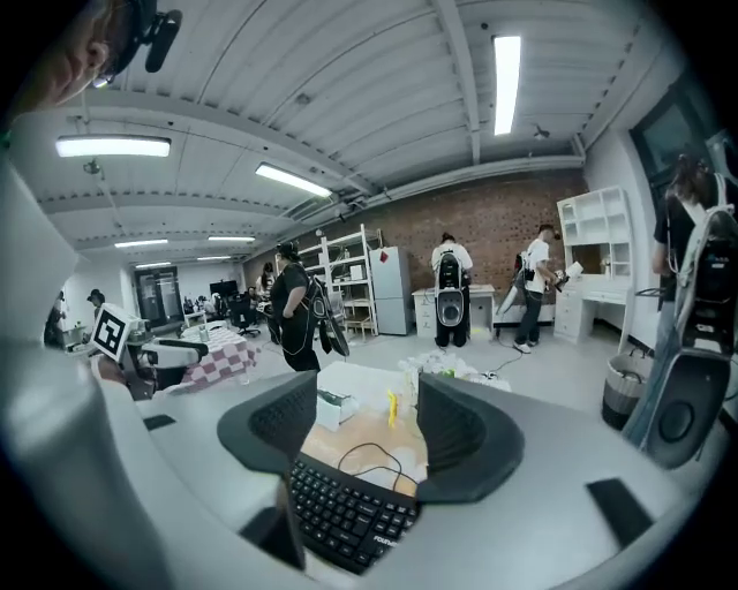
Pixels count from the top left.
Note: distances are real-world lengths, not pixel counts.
direct distance the spot at pixel [251, 148]–the spot at pixel [294, 354] = 2.47 m
estimated depth of the spot at pixel [458, 156] = 2.25 m
the spot at pixel [281, 249] ↔ the spot at pixel [458, 156] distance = 3.03 m
